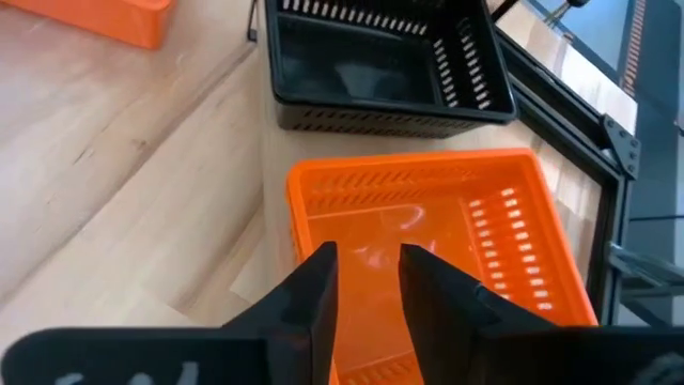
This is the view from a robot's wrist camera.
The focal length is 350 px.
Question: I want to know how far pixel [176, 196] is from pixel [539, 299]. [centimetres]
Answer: 24.1 cm

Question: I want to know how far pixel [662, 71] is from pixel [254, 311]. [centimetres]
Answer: 352.4 cm

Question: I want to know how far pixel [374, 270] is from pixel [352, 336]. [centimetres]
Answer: 4.2 cm

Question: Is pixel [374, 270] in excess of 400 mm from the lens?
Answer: no

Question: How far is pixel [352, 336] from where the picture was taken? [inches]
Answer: 8.2 in

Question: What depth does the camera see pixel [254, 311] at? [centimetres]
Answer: 6.3 cm

